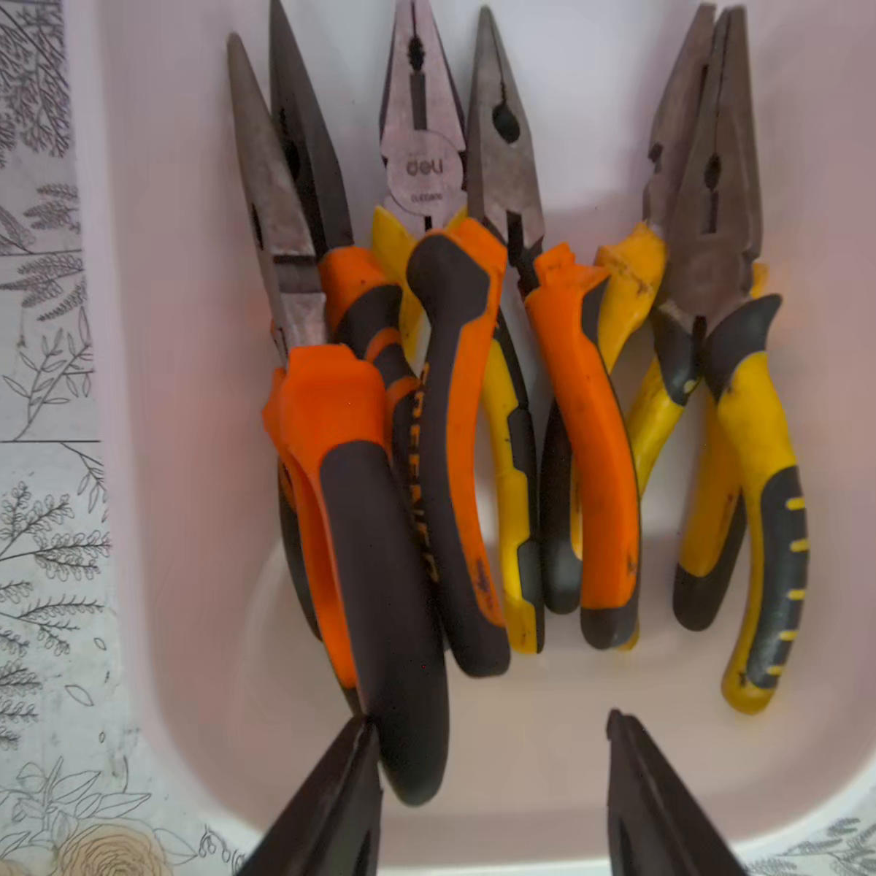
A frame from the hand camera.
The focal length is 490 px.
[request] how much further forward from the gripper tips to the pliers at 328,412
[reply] 25 millimeters.
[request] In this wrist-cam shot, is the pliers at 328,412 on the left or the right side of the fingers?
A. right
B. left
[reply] B
